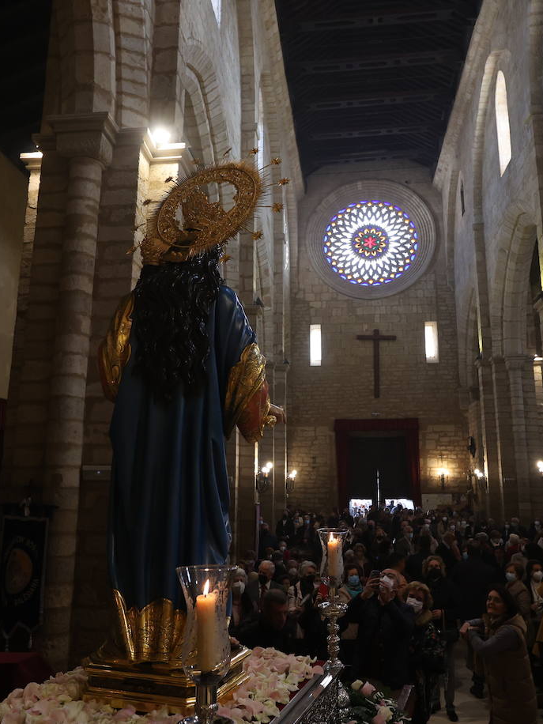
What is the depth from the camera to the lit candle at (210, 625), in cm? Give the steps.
Opposite edges: (207, 580), (211, 672)
Physical size across the line of sight ~ 22.0 cm
Apparent size = sqrt((211 - 207)**2 + (672 - 580)**2) = 92 px
Focal length ~ 660 px
Depth = focal length * physical size / apparent size = 660 * 22.0 / 92 = 157.8 cm
